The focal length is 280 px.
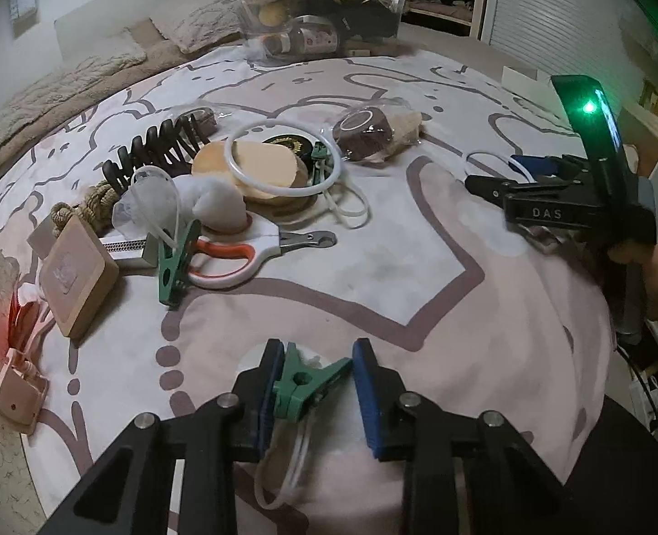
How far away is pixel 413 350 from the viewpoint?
126 millimetres

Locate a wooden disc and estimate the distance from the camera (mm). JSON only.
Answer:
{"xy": [255, 171], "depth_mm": 171}

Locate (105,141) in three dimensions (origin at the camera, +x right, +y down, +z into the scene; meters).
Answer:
(-0.336, -0.197, 0.294)

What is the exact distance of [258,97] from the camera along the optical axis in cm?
32.9

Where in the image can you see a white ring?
(283, 155)

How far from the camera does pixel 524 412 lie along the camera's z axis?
0.099 m

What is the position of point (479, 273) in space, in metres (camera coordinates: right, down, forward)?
(0.090, 0.003, 0.151)

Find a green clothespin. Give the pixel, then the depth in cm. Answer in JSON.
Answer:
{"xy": [175, 264], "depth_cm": 14.3}

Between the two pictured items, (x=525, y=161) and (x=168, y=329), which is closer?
(x=168, y=329)

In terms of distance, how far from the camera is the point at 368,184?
203mm

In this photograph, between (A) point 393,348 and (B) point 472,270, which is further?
(B) point 472,270

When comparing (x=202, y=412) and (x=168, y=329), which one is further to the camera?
(x=168, y=329)

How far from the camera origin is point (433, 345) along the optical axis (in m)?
0.127

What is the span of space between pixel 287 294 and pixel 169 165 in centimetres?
14.8

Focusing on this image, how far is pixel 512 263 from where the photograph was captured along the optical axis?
0.153 metres

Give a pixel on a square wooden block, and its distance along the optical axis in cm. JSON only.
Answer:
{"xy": [80, 278], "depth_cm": 12.8}

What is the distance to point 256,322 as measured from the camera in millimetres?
138

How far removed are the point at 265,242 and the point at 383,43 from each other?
0.629 m

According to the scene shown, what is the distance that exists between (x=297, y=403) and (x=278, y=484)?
0.147ft

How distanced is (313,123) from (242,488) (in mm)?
304

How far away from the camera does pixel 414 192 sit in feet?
0.649
